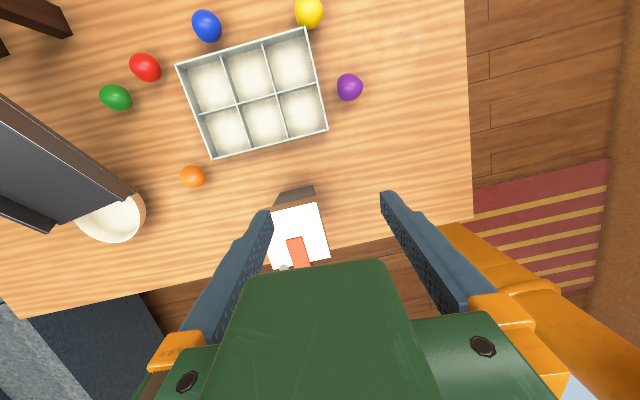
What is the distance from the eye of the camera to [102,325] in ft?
3.699

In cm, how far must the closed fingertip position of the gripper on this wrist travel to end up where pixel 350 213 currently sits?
31.7

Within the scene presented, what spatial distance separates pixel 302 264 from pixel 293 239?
44 mm

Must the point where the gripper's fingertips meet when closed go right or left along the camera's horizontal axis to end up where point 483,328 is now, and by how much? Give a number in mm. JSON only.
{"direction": "right", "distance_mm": 34}

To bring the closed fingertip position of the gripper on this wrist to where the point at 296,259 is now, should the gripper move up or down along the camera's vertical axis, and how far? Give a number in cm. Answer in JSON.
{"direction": "down", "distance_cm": 8.1}

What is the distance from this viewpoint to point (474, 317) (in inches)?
2.18

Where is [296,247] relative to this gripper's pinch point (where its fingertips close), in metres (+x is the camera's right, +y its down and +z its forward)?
(-0.038, 0.061, 0.162)

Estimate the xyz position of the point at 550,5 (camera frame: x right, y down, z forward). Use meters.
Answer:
(1.105, -0.932, 1.084)

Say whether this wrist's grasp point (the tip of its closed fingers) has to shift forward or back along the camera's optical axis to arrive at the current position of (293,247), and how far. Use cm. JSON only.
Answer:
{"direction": "forward", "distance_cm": 16.2}

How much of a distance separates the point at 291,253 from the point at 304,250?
20mm

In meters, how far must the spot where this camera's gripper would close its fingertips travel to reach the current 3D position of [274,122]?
0.304

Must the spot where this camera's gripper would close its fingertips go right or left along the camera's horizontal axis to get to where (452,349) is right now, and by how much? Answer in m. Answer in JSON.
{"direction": "right", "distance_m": 0.025}

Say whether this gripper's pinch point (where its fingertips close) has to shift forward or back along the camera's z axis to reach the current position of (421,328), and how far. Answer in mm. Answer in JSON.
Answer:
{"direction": "back", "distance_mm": 113}

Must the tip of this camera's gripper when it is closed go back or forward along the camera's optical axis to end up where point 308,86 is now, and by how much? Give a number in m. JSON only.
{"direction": "forward", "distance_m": 0.221}

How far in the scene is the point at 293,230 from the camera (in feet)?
1.066

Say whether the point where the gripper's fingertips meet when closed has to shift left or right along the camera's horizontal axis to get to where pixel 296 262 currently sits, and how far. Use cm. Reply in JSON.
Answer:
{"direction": "left", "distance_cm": 3.9}

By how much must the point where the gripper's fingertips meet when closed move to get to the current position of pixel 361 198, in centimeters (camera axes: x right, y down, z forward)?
(8.2, -1.1, 30.0)

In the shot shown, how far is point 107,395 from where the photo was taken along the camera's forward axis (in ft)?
3.540

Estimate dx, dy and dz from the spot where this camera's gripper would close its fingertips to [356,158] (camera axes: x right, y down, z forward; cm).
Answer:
(6.8, -8.9, 27.5)

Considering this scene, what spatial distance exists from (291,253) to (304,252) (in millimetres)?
19
